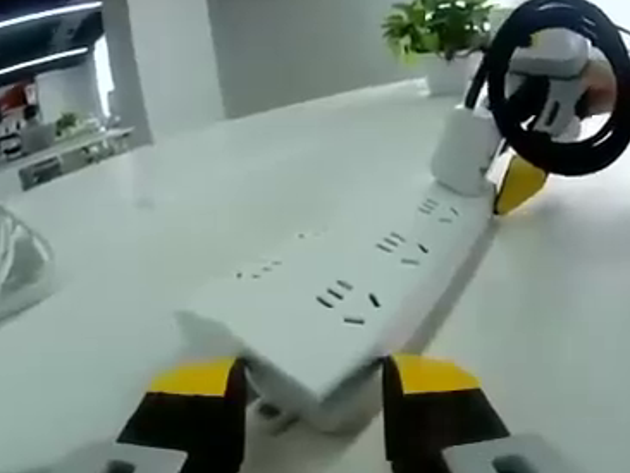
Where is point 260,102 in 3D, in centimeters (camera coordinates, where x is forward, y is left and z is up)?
(313.3, 49.4, 121.3)

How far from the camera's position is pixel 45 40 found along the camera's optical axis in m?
3.318

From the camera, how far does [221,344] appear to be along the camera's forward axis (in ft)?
0.388

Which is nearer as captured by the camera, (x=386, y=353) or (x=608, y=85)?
(x=386, y=353)

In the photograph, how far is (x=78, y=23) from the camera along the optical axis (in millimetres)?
3313

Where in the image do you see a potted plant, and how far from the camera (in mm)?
[438, 24], 804 mm

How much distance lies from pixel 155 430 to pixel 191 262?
7.22 inches

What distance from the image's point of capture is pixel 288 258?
147mm

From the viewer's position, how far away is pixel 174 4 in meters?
2.162

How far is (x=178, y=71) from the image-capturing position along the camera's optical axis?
7.653 ft

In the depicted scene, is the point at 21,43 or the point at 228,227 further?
the point at 21,43

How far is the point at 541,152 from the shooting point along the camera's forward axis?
213mm

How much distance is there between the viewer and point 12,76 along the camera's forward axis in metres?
3.210

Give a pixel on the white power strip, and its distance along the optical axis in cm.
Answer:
(341, 298), 13.0 cm

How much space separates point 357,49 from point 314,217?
251.7 cm

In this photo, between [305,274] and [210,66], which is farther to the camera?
[210,66]

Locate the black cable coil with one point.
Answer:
(508, 105)

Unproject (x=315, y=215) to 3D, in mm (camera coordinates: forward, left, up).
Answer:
(287, -1, 16)

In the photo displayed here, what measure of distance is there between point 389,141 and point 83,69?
513.1cm

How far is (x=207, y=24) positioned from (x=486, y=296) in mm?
2932
